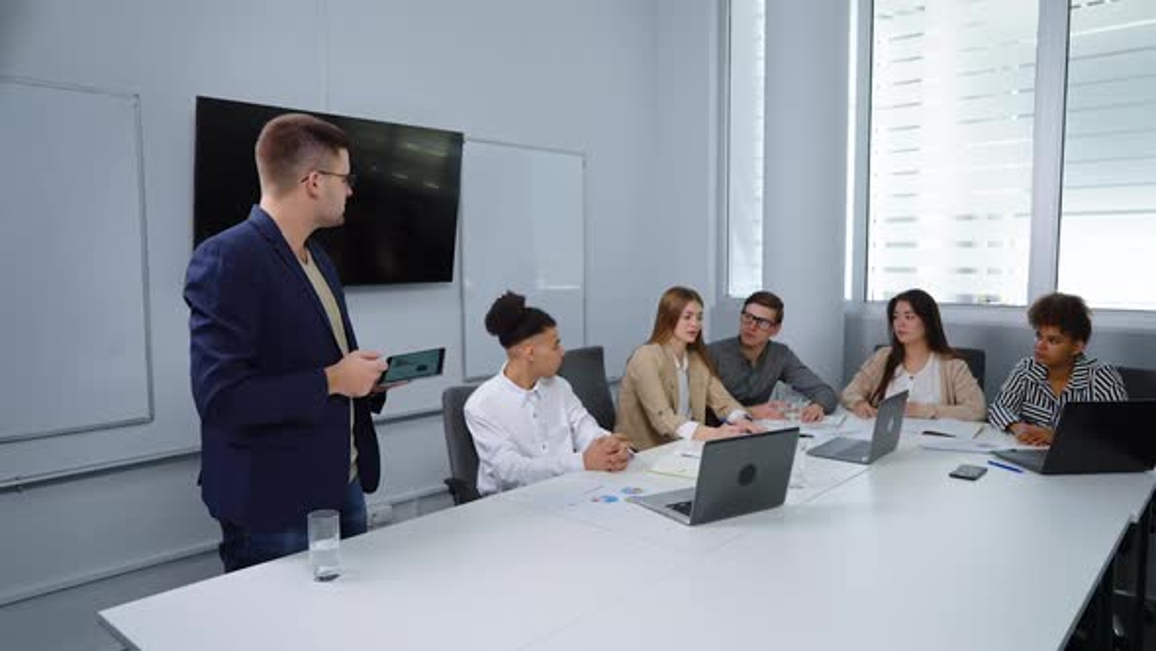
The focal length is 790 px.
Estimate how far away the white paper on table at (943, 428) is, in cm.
315.4
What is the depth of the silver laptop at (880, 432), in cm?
266.4
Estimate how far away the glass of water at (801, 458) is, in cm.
231.8
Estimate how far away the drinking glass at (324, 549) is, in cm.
166.7
